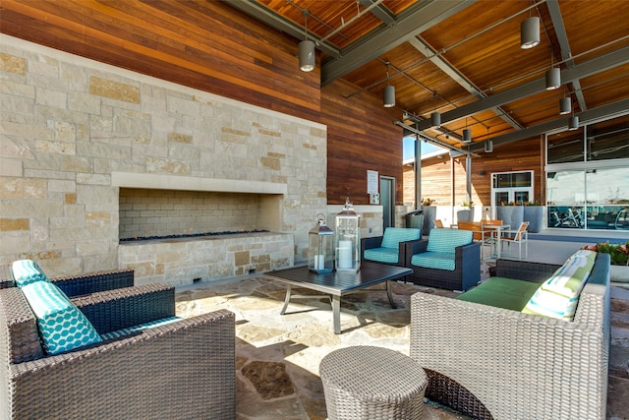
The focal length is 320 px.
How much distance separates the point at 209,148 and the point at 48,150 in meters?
1.84

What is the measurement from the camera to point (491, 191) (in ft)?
47.6

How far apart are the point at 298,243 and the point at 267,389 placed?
13.1 feet

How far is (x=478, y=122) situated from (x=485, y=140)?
185cm

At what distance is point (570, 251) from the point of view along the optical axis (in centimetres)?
767

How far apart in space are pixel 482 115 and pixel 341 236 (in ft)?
32.5

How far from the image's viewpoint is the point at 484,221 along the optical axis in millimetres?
7742

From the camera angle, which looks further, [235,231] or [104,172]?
[235,231]

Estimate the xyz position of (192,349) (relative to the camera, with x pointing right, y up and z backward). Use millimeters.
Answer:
(-533, -608, -1400)

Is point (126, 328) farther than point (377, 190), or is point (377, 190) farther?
point (377, 190)

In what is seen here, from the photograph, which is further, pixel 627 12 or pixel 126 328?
pixel 627 12

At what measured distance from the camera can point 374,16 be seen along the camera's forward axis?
538cm

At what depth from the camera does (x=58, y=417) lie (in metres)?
1.06

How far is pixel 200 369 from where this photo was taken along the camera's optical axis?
1433 mm

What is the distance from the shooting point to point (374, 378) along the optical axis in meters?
1.41

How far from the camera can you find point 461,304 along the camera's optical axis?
167 centimetres

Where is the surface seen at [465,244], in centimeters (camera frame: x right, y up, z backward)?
(198, -45, -422)

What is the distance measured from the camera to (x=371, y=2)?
482 centimetres

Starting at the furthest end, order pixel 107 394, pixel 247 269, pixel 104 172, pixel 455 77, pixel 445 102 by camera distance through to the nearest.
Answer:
pixel 445 102 → pixel 455 77 → pixel 247 269 → pixel 104 172 → pixel 107 394

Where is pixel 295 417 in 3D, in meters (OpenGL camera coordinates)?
(-0.10, -1.09, -1.69)

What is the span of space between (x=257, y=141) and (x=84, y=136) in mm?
2377

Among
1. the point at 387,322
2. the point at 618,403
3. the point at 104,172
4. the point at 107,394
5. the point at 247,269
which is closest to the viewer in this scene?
the point at 107,394

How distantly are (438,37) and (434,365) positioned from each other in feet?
20.4
